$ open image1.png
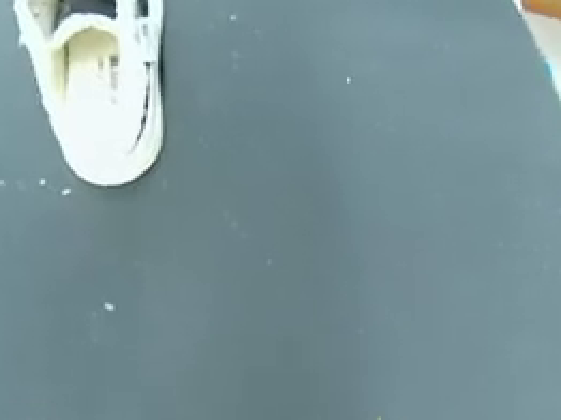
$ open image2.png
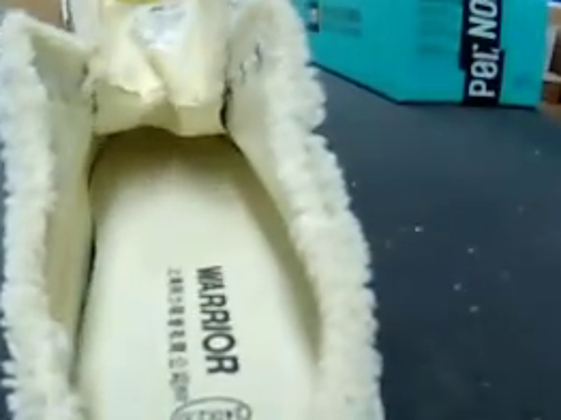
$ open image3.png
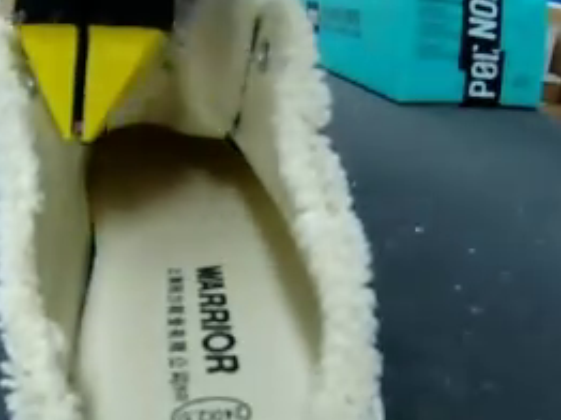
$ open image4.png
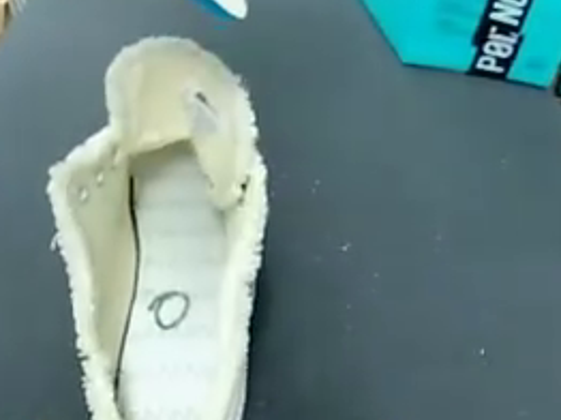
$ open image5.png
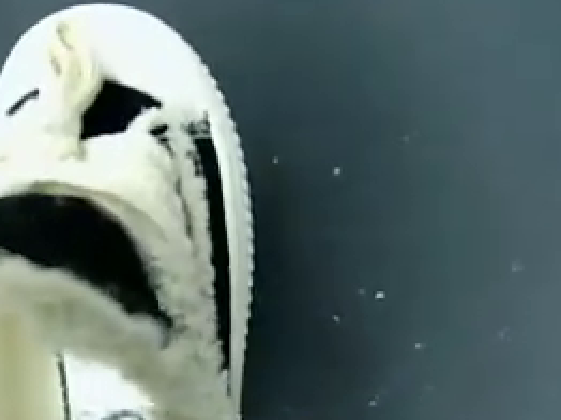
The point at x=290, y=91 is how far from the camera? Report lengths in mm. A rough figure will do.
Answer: 198
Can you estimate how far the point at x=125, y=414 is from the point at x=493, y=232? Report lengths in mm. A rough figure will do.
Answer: 183
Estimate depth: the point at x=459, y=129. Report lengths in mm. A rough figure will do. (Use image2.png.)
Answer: 376
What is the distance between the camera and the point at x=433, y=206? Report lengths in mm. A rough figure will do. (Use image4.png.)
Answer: 337
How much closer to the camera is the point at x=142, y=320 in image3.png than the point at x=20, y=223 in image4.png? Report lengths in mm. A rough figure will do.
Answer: 176
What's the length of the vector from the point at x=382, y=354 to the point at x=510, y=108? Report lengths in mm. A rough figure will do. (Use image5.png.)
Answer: 144
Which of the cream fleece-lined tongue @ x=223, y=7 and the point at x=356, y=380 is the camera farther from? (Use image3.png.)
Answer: cream fleece-lined tongue @ x=223, y=7
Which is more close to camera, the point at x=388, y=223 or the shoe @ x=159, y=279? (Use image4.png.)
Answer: shoe @ x=159, y=279
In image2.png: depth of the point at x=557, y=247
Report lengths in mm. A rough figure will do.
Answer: 202
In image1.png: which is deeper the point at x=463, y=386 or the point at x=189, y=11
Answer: point at x=189, y=11
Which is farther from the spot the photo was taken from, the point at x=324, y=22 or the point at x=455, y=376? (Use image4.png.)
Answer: point at x=324, y=22
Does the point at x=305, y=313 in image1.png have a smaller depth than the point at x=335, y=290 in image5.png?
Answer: no
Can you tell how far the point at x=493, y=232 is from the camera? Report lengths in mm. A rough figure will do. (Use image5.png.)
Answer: 199
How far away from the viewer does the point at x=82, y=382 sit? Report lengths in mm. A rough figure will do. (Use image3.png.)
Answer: 89
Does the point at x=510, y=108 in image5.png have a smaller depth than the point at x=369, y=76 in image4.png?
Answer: yes
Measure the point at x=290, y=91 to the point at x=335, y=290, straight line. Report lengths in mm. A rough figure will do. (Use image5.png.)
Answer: 89
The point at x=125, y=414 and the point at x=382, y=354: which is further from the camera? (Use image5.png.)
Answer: point at x=382, y=354
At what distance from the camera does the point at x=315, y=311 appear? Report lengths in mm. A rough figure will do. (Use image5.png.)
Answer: 181
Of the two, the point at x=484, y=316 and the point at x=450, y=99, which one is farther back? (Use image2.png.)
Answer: point at x=450, y=99
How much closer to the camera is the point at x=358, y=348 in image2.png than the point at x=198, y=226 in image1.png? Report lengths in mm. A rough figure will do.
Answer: 246
